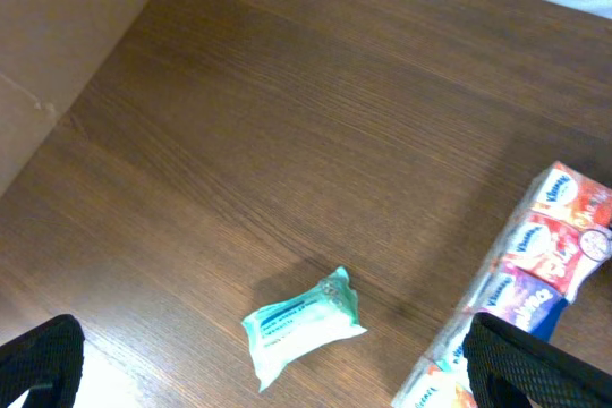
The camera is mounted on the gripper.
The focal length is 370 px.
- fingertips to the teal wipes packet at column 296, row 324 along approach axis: 18.4 centimetres
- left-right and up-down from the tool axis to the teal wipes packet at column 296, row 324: right: 0.7 centimetres; down: 17.5 centimetres
